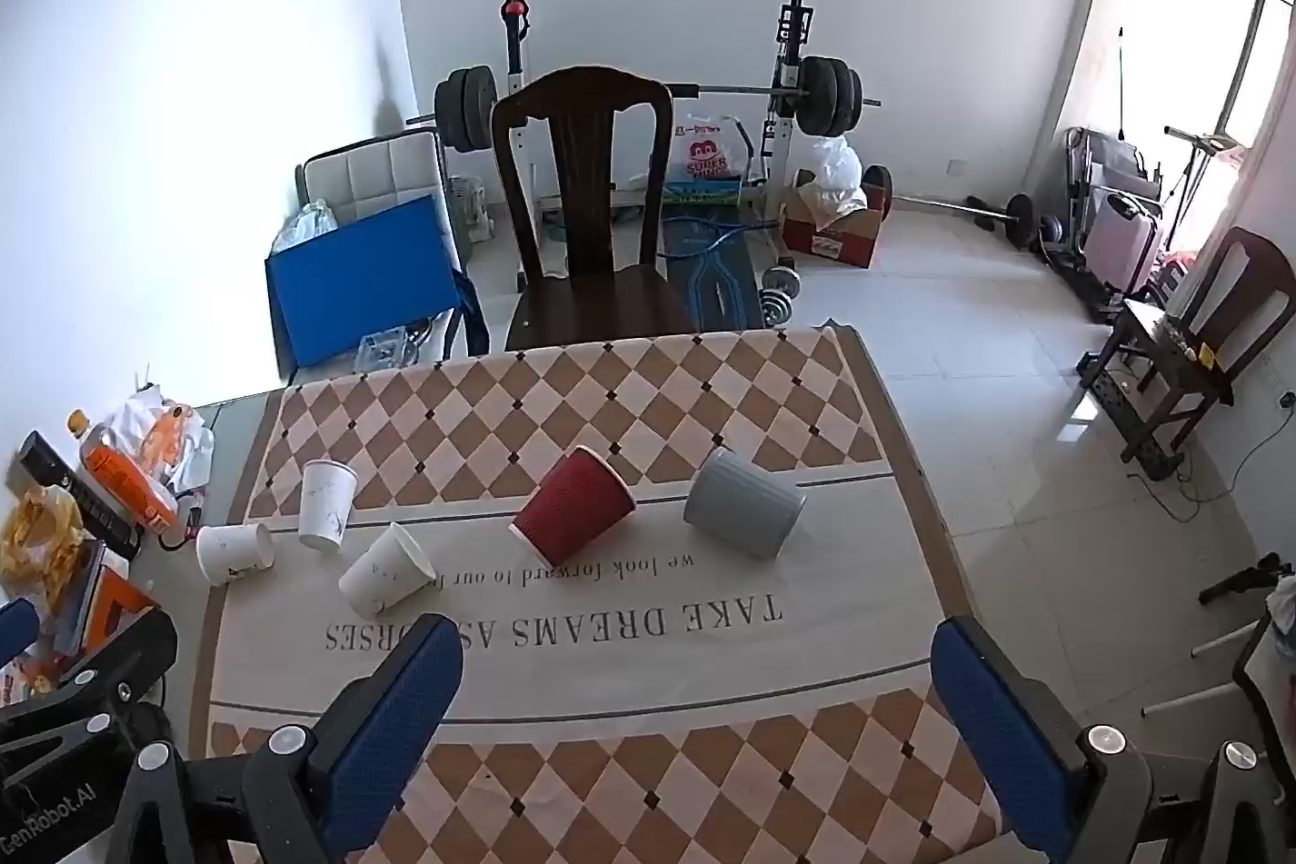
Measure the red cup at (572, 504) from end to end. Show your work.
Real size ≈ 11.1 cm
Edge pixels: (528, 544), (614, 469)
Size in the image = √((614 − 528)² + (544 − 469)²) = 114 px
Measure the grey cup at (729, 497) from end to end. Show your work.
Real size ≈ 10.4 cm
Edge pixels: (695, 480), (791, 529)
Size in the image = √((791 − 695)² + (529 − 480)²) = 108 px
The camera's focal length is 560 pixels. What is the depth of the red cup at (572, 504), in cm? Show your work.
Distance from the camera = focal length × real size ÷ size in the image = 560 × 11.1 ÷ 114 = 54.5 cm
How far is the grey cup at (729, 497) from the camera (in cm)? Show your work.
Distance from the camera = focal length × real size ÷ size in the image = 560 × 10.4 ÷ 108 = 53.9 cm
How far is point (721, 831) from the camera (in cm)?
41.8
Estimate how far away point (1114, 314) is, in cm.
209.1
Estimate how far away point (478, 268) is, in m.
2.120
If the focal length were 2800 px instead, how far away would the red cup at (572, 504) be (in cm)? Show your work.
Distance from the camera = focal length × real size ÷ size in the image = 2800 × 11.1 ÷ 114 = 272.6 cm
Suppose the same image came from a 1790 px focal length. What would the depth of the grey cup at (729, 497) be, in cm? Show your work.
Distance from the camera = focal length × real size ÷ size in the image = 1790 × 10.4 ÷ 108 = 172.4 cm
